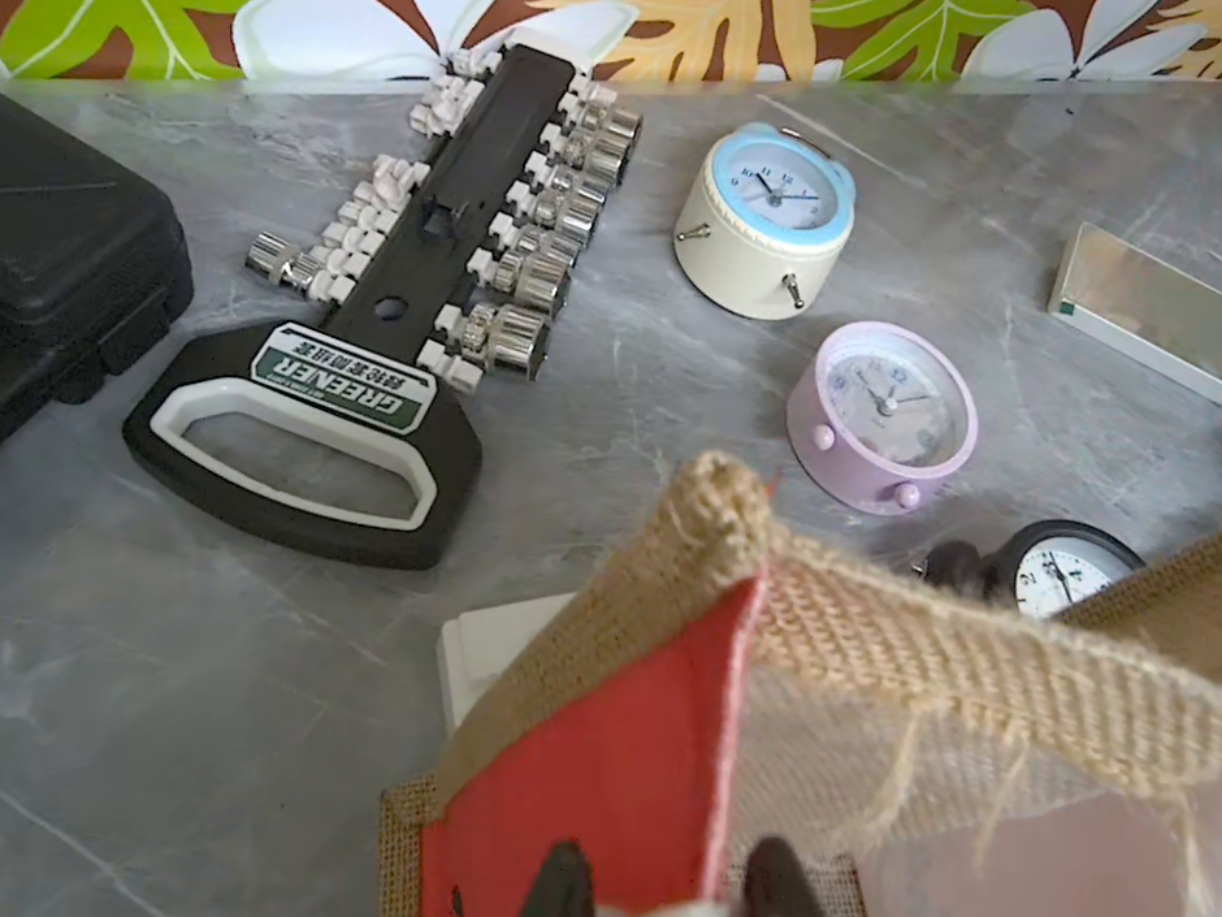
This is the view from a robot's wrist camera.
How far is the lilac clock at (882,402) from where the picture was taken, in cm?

42 cm

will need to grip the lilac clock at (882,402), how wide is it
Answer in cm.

8 cm

